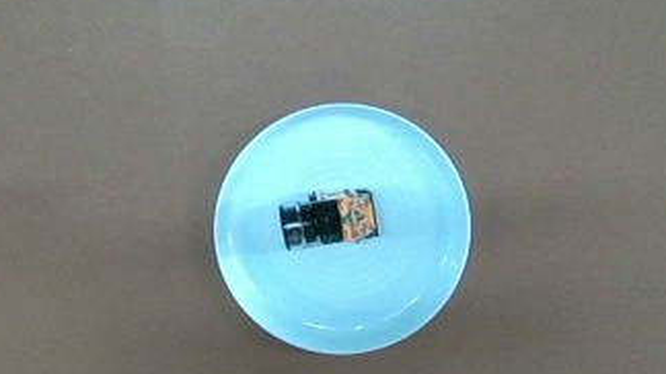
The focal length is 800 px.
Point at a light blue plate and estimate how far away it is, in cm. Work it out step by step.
Location: (340, 298)
Opposite edges: (214, 230), (469, 230)
Size in pixels = 469 − 214 = 255 px
True size ≈ 18.5 cm
Depth = focal length × true size ÷ size in pixels = 800 × 18.5 ÷ 255 = 58.0 cm
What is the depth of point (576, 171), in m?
0.582
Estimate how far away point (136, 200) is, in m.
0.599
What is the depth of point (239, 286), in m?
0.589
